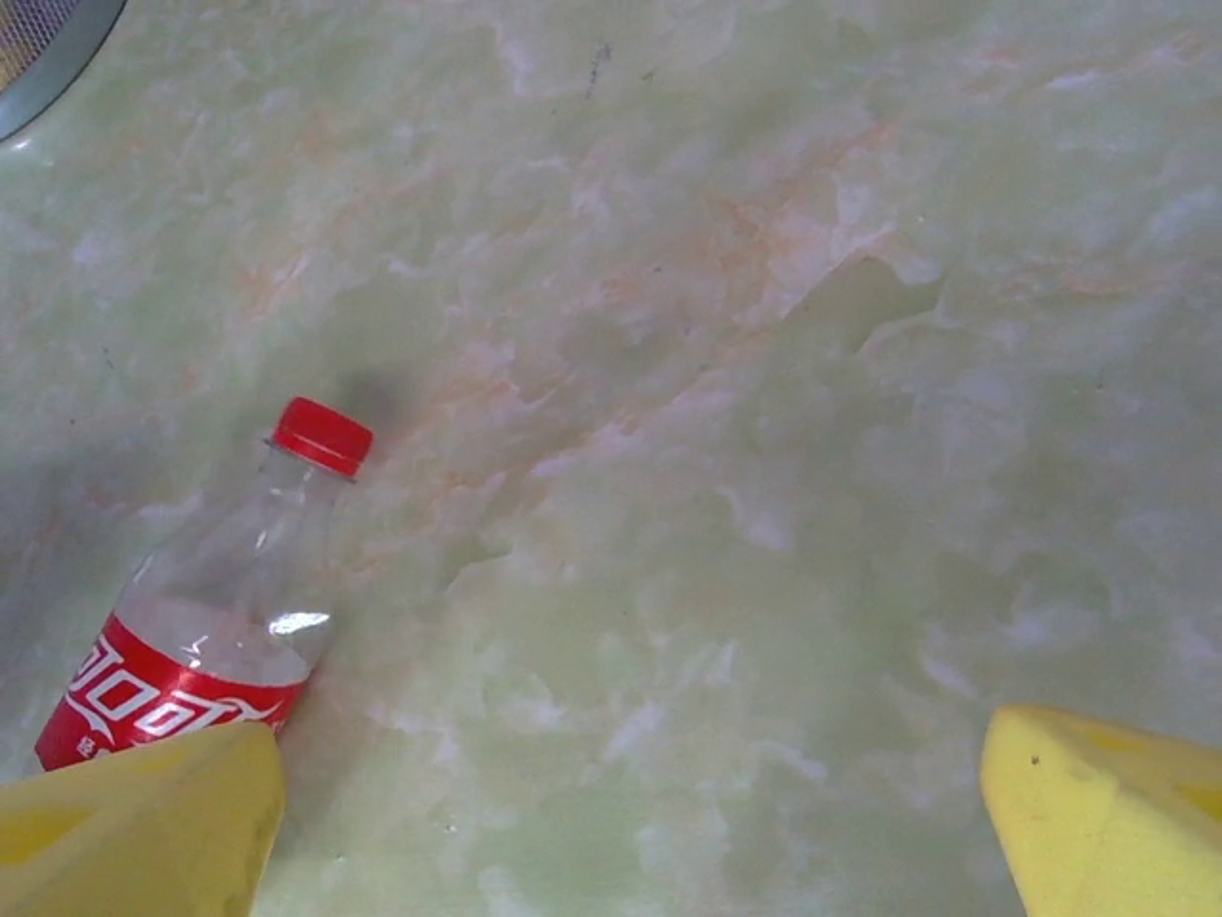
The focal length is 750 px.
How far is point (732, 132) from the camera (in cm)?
26.2
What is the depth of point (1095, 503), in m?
0.20
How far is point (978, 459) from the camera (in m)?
0.21
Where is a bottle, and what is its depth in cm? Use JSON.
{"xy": [210, 631], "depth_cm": 22.8}
